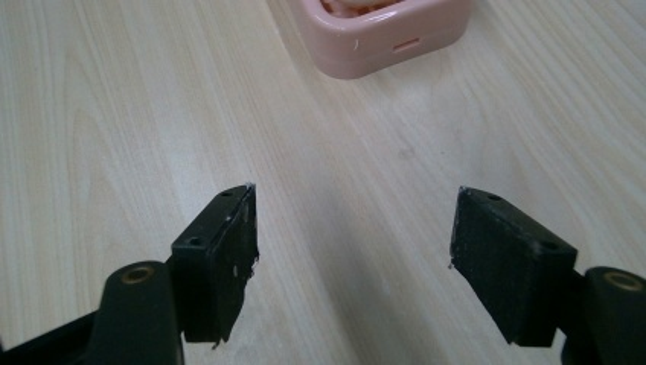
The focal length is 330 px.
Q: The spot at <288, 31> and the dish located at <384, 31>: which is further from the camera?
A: the spot at <288, 31>
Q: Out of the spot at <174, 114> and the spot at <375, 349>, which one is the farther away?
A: the spot at <174, 114>
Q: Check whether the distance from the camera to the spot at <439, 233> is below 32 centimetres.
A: yes
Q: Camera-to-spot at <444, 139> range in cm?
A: about 15.9 centimetres
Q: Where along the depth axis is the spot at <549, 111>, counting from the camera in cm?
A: about 15.9 centimetres
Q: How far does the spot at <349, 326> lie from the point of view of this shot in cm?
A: about 13.9 centimetres
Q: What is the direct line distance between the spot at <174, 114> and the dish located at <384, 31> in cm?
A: about 11.5 centimetres
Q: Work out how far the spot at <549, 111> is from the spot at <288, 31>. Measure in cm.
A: about 14.1 centimetres
